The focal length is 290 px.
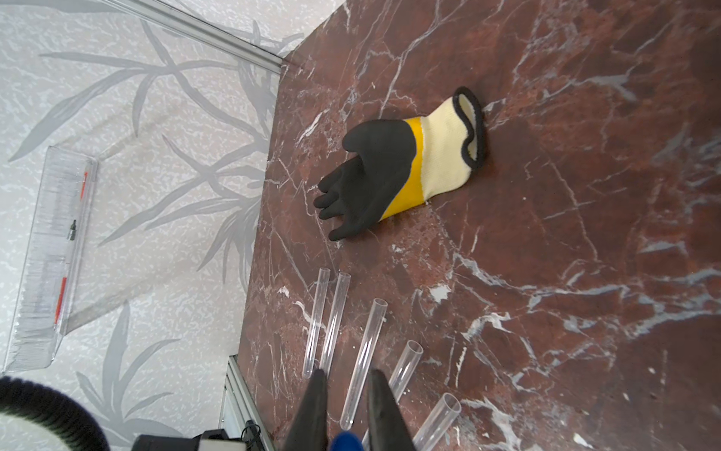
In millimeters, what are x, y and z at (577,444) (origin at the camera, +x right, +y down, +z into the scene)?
(126, 118, 179)

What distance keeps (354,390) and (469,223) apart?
22.3 centimetres

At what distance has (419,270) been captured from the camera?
0.28 m

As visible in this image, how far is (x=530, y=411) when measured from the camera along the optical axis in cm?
20.0

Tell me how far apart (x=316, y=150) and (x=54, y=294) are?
1.633 feet

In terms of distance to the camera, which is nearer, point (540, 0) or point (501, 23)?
point (540, 0)

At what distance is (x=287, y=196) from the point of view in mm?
564

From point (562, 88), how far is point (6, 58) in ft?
2.69

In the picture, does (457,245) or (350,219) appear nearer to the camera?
(457,245)

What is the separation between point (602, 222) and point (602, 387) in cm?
8.7

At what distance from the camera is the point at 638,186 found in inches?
6.62

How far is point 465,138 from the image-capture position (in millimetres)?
242

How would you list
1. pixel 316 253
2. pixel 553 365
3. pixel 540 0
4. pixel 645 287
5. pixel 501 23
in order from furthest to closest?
pixel 316 253 > pixel 501 23 > pixel 540 0 > pixel 553 365 > pixel 645 287

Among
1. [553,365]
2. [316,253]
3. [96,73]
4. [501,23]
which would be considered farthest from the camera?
[96,73]

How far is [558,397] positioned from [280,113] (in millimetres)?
644

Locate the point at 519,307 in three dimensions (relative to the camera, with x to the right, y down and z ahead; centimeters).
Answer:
(11.1, 5.3, 21.1)

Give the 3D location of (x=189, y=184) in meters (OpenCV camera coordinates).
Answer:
(-0.400, -0.091, 0.653)

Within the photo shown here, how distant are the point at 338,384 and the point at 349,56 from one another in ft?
1.40

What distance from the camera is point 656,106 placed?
16.5 centimetres

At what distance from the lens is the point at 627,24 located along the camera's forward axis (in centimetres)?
17.7

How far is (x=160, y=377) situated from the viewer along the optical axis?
2.203 ft

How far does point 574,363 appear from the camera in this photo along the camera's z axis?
0.18 metres

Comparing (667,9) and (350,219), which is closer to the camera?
(667,9)
